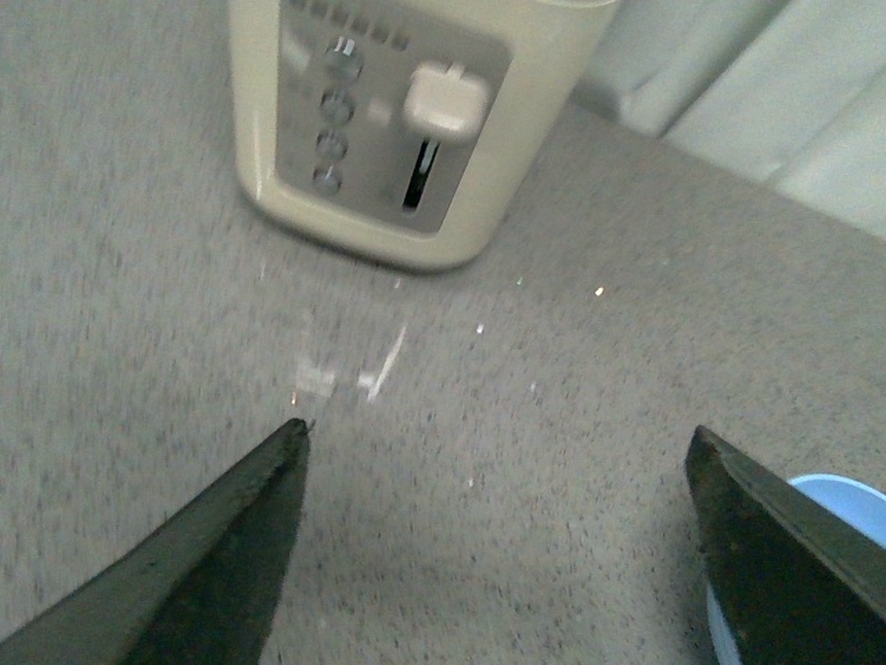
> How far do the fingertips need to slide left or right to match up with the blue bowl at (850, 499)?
20 cm right
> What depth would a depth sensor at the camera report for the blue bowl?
28 cm
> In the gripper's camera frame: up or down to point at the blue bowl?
down
